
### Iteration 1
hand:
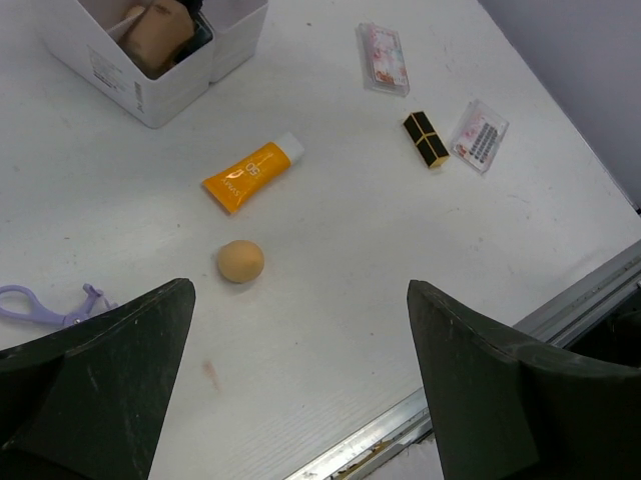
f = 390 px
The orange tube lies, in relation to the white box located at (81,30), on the right side of it in the image.

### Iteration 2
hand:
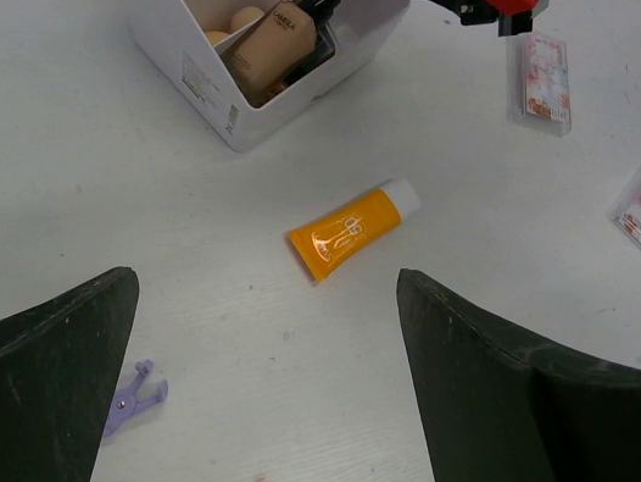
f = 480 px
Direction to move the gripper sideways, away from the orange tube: left.

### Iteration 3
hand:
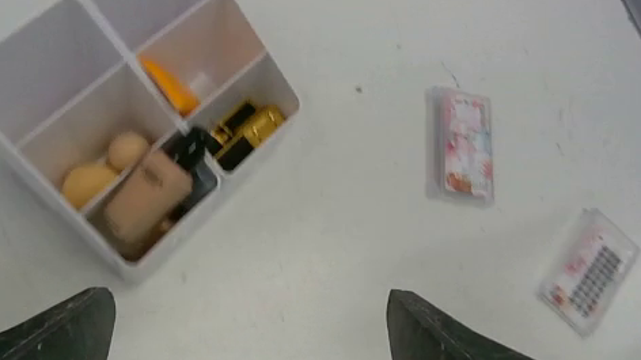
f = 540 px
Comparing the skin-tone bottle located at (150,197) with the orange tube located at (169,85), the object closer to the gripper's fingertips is the skin-tone bottle.
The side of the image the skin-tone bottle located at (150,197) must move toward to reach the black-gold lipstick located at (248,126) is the right.
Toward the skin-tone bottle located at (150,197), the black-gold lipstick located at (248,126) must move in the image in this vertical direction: down.
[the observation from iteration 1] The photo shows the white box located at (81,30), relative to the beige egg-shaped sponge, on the left.
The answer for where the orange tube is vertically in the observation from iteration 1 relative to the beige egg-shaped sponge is up.
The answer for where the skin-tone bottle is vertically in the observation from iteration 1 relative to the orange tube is up.
